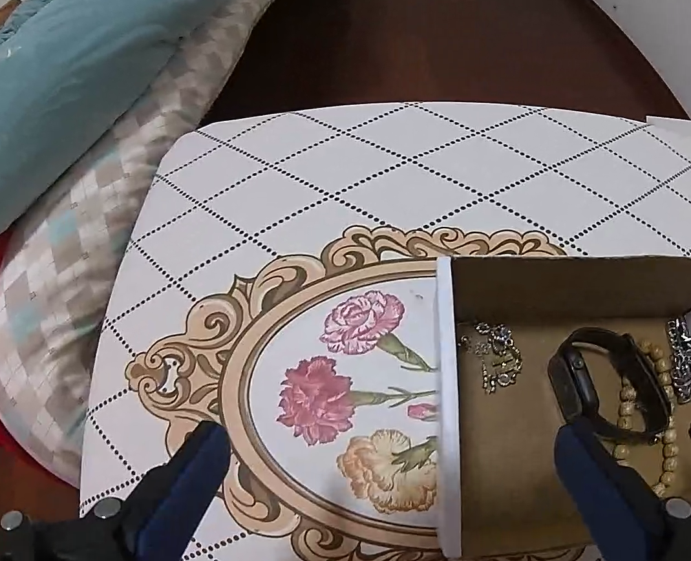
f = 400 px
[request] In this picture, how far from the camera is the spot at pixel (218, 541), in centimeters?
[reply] 18 cm
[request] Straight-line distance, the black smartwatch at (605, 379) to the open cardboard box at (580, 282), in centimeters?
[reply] 7 cm
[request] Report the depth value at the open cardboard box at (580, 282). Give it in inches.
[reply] 7 in
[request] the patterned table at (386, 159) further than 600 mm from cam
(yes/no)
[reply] No
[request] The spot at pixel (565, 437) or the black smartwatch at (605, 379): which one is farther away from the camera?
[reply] The black smartwatch at (605, 379)
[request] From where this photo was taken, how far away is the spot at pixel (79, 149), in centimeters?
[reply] 32 cm
